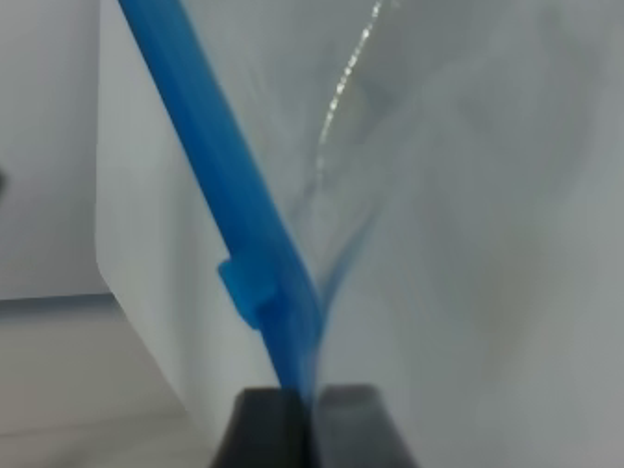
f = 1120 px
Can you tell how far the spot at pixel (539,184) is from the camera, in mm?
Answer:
309 mm
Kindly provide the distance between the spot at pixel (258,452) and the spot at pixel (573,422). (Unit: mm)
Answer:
213 mm
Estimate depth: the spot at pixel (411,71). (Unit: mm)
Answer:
356 mm
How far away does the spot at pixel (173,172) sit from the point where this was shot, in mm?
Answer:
628 mm
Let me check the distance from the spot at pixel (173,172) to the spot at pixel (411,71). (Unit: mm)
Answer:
294 mm
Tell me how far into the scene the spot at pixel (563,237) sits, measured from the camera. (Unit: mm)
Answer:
301 mm
